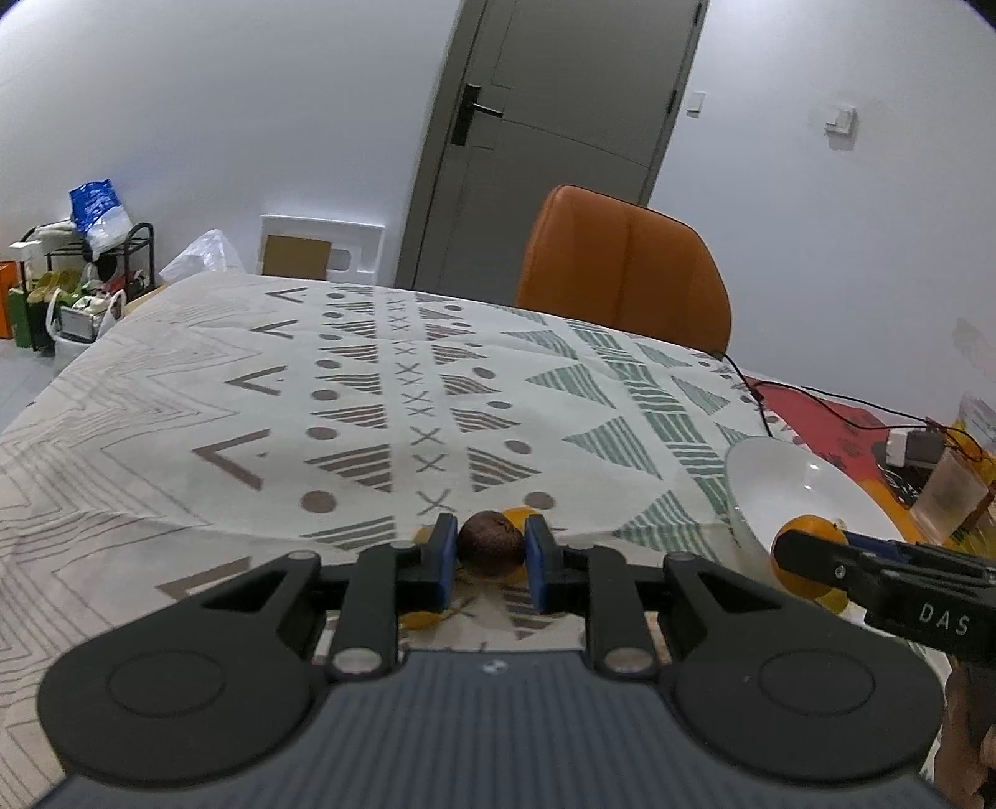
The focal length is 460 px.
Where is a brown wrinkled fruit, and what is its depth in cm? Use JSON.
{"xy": [489, 543], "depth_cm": 13.0}
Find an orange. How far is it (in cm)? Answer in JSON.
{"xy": [810, 523], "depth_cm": 17.8}
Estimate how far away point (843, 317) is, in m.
0.83
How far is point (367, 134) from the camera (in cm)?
133.8
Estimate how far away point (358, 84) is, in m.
1.23
